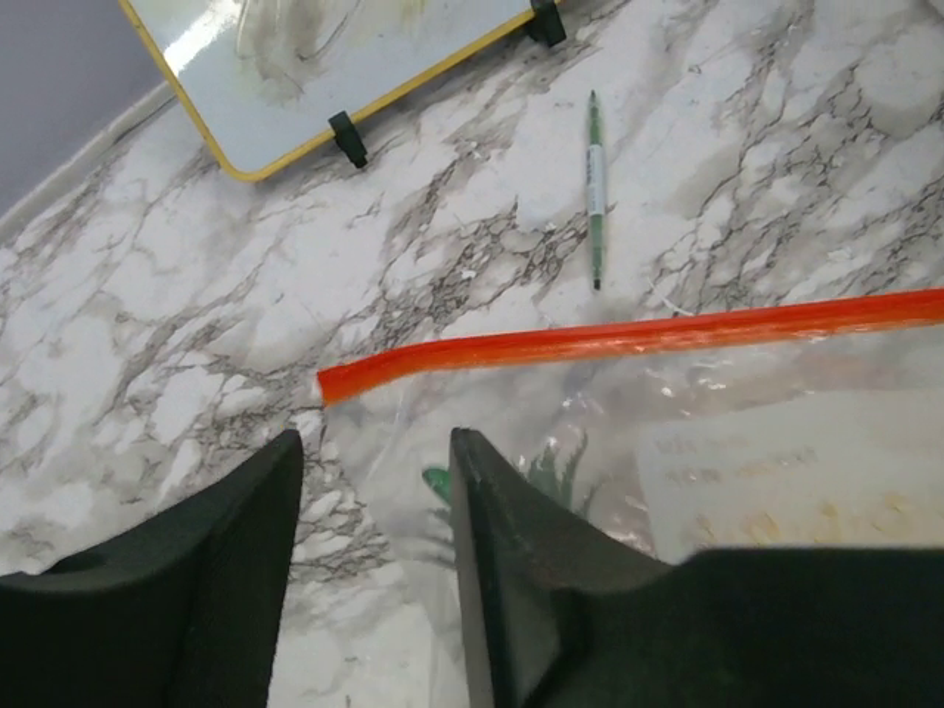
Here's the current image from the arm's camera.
the red-orange zipper separation from fingertips: 0.289 m
TCP lateral offset to the white label at (595, 148): 0.120 m right
the white label at (595, 148) z distance from camera: 0.373 m
